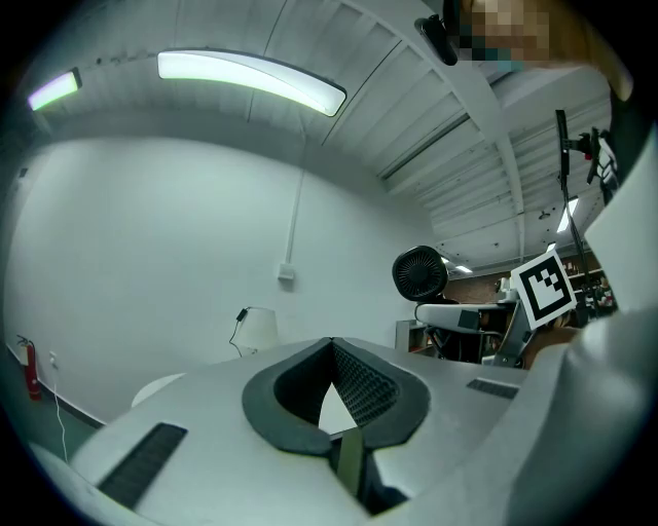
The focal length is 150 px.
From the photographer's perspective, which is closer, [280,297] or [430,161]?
[280,297]

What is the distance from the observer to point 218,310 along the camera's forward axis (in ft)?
2.33

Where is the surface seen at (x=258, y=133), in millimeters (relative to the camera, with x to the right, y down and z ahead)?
(-604, -1098, 1011)

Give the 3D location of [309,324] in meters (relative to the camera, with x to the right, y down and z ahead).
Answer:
(-0.130, 0.395, 0.949)

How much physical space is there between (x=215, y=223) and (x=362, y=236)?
1.09 metres

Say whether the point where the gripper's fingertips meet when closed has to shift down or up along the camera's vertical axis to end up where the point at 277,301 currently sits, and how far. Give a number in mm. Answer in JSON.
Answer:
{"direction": "down", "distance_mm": 179}

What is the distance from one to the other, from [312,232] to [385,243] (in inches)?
29.32

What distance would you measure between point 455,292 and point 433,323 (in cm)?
689.4

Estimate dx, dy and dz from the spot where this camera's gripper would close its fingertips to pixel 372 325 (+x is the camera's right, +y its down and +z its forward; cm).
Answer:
(33.7, 45.5, 107.6)

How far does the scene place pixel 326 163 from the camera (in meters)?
1.28

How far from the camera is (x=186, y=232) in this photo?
2.253ft

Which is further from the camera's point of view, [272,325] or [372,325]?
[372,325]

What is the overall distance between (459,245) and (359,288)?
133.04 inches

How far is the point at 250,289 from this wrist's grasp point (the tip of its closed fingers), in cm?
85.5

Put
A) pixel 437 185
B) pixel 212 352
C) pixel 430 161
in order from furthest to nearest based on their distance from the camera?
pixel 437 185, pixel 430 161, pixel 212 352

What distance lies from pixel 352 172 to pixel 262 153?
85.8 cm

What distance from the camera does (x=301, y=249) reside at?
3.356 ft

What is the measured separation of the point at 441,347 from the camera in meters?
0.17

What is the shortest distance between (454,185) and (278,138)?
2114mm

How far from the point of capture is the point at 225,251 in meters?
0.79

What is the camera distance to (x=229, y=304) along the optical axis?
2.457 feet

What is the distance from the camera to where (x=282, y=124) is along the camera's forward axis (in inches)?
41.87

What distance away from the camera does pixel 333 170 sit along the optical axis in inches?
51.46

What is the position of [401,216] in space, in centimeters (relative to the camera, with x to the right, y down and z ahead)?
(83.4, -54.6, 168.2)

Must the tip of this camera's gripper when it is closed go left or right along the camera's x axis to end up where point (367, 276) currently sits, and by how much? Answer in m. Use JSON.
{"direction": "right", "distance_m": 0.298}

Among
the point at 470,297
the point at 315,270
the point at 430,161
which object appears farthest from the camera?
the point at 470,297
